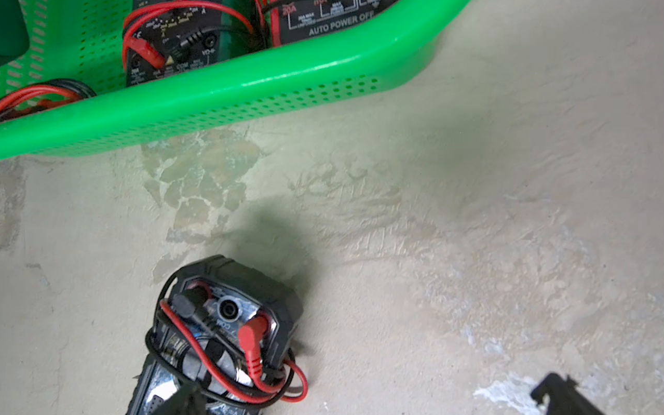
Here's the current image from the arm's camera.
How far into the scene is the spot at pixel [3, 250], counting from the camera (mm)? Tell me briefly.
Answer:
333 mm or so.
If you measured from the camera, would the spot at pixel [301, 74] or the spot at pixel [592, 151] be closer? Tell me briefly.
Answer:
the spot at pixel [301, 74]
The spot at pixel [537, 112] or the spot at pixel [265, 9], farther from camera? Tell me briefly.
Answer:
Probably the spot at pixel [265, 9].
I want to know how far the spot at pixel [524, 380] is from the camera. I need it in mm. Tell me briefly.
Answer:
169 mm.
